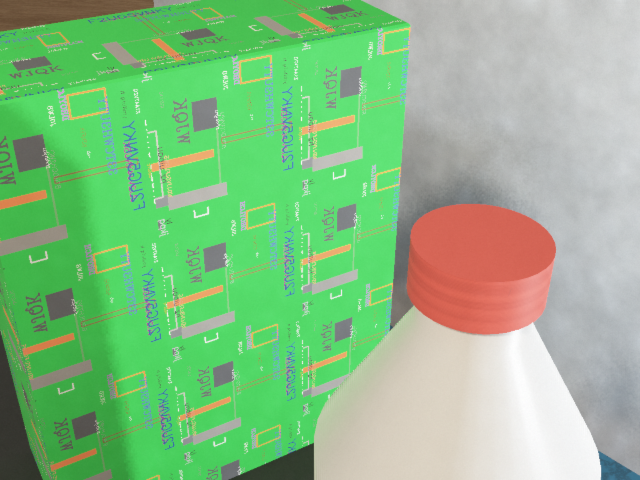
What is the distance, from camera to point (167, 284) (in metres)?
0.30

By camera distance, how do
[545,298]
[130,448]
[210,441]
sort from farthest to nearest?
[210,441] > [130,448] > [545,298]

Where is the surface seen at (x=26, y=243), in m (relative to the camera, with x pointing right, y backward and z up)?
(-0.093, -0.266, -0.001)

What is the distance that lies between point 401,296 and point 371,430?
946 mm

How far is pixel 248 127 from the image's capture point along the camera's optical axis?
28.8 cm

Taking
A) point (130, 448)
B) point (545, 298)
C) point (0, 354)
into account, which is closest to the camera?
point (545, 298)

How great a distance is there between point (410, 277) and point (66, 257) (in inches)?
5.63

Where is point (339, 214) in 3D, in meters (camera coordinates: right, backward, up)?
(0.008, -0.330, 0.010)

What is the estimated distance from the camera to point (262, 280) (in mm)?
325

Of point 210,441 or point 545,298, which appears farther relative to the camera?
point 210,441

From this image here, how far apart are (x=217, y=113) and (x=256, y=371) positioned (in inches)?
4.69

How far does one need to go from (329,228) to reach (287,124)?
0.172ft

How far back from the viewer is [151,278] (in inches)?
11.71

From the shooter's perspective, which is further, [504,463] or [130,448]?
[130,448]

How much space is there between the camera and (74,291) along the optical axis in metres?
0.28

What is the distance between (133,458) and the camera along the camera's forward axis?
1.100 feet

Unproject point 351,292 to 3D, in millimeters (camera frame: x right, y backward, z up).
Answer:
(13, -355, -22)

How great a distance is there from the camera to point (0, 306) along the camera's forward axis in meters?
0.32

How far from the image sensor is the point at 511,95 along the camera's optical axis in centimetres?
87.4

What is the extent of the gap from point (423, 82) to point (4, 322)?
28.03 inches

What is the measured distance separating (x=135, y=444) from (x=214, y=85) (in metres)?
0.15

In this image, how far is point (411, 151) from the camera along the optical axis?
1010 millimetres
